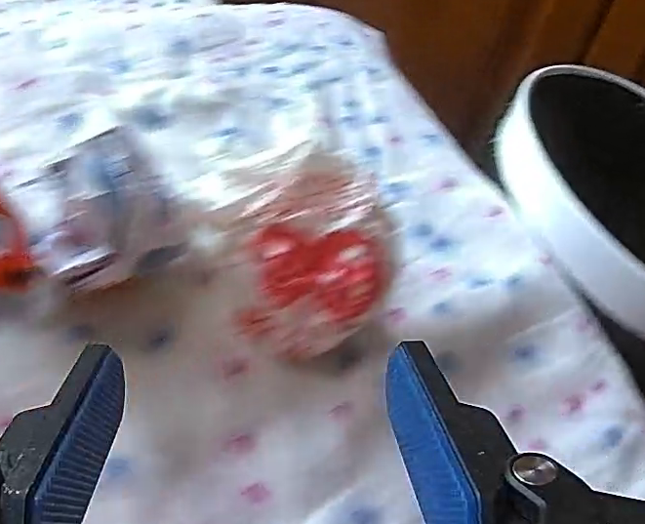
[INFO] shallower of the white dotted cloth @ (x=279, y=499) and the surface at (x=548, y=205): the white dotted cloth @ (x=279, y=499)
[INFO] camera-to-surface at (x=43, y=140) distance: 24.9 centimeters
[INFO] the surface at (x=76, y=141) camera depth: 25.3 centimeters
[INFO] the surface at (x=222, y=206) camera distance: 19.0 centimeters
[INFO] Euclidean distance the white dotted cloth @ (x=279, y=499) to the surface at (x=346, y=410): 4.0 centimeters
